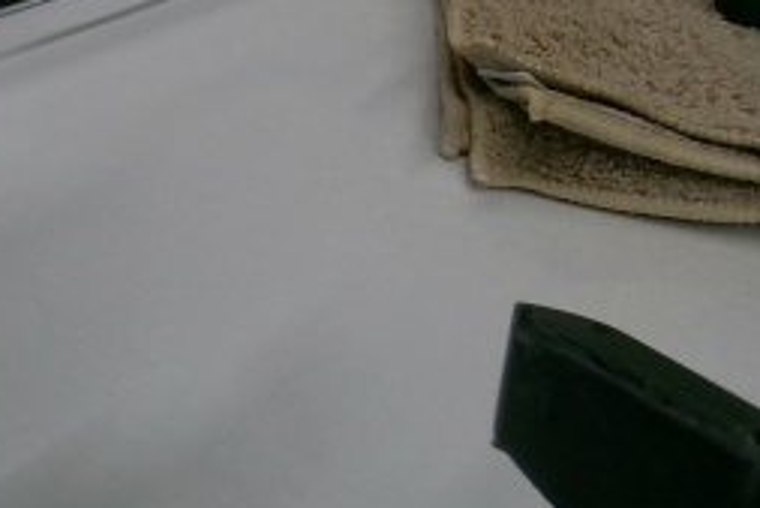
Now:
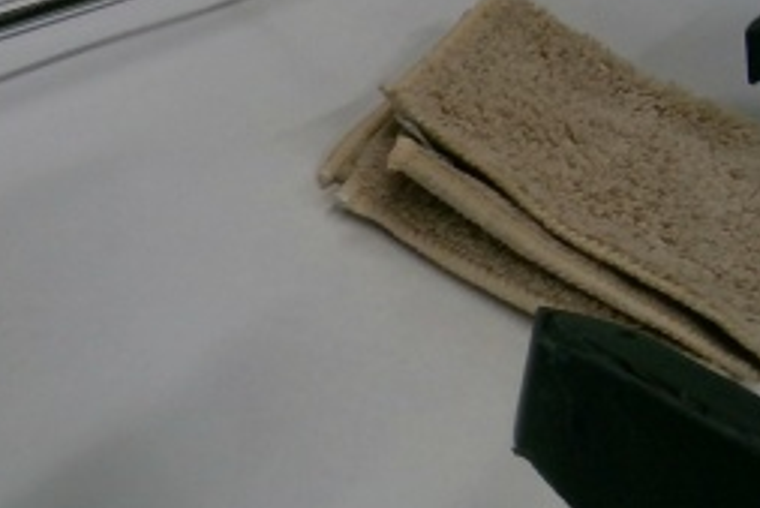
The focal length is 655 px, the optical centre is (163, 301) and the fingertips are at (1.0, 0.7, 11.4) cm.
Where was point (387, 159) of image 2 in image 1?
[527, 112]
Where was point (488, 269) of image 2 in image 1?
[641, 193]
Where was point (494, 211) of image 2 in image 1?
[636, 131]
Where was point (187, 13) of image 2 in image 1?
out of view
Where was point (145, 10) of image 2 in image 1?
out of view
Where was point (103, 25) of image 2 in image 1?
out of view
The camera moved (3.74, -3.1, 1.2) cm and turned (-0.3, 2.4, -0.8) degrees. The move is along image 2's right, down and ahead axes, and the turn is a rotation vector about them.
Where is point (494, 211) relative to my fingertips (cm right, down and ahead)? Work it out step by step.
Same point in image 1: (636, 131)
Lens distortion: small
Without the rotation = (636, 131) rotated by (0.3, -2.4, 0.8) degrees = (598, 139)
Disparity in x = 598 - 494 = 104 px
Pixels from centre = 598 - 163 = 435 px
Depth = (focal length * move right - pixels from centre * move ahead) / disparity = (655 * 3.74 - 435 * 1.2) / 104 = (2449.7 - 522) / 104 = 1927.7 / 104 = 18.5 cm
Right of the camera = (x - centre x) * depth / focal length = (494 - 163) * 18.5 / 655 = 9.3 cm
Down from the camera = (y - centre y) * depth / focal length = (211 - 301) * 18.5 / 655 = -2.5 cm
Offset = (right, down, depth) - fingertips = (9.3, -2.5, 18.5) - (1.0, 0.7, 11.4) = (8.3, -3.2, 7.1) cm
Would the fingertips close on that exact spot? no
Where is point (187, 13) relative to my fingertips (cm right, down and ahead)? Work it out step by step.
Same point in image 1: out of view, so can't triangulate
Estimated depth ~ 25.5 cm
Right of the camera = (x - centre x) * depth / focal length = (187 - 163) * 25.5 / 655 = 0.9 cm
Down from the camera = (y - centre y) * depth / focal length = (13 - 301) * 25.5 / 655 = -11.2 cm
Offset = (right, down, depth) - fingertips = (0.9, -11.2, 25.5) - (1.0, 0.7, 11.4) = (-0.1, -11.9, 14.1) cm
Would the fingertips close on that exact spot? no
